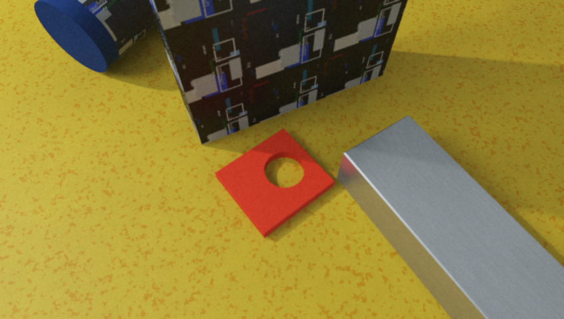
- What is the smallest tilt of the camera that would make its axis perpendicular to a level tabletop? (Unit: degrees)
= 30
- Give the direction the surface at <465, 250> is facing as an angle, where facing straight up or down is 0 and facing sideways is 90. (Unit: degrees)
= 0
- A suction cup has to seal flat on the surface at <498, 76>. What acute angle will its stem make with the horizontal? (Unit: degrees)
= 90
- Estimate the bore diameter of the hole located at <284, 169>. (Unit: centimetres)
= 3.0
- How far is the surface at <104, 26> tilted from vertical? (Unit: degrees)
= 27
